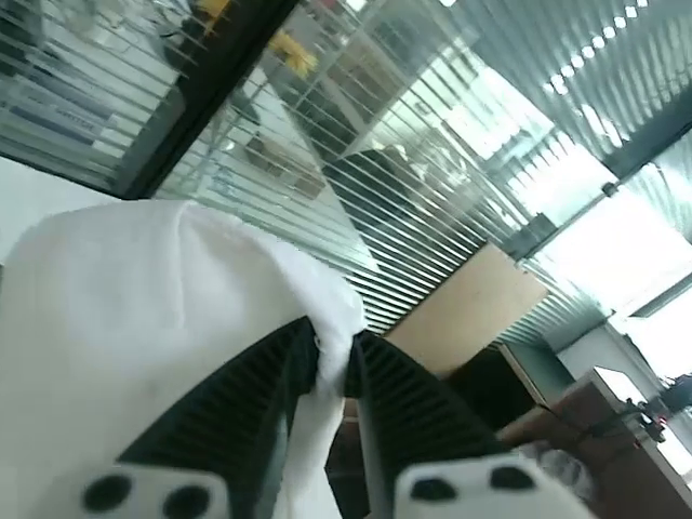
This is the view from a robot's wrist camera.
how much further is the point at x=573, y=297 than the point at x=593, y=401 from the cam
(in centimeters) ~57.7 cm
